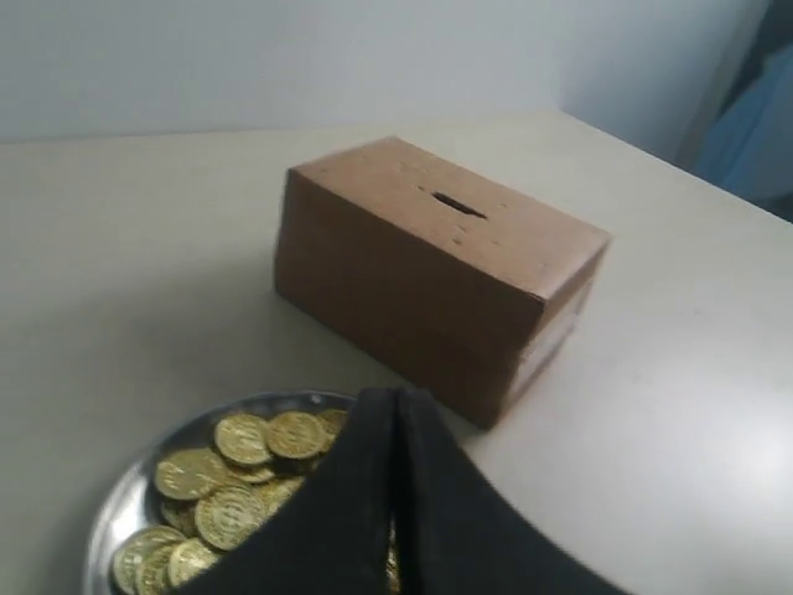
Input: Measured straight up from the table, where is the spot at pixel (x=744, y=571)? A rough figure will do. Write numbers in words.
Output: Zero centimetres.
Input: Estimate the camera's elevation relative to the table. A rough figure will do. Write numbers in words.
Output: Twenty-nine centimetres.
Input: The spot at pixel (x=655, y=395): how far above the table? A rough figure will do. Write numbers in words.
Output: Zero centimetres.
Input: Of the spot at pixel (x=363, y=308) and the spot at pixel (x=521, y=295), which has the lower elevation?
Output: The spot at pixel (x=363, y=308).
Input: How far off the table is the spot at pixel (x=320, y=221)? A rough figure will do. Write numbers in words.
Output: Eight centimetres.
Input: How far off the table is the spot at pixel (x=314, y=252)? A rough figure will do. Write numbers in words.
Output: Six centimetres.
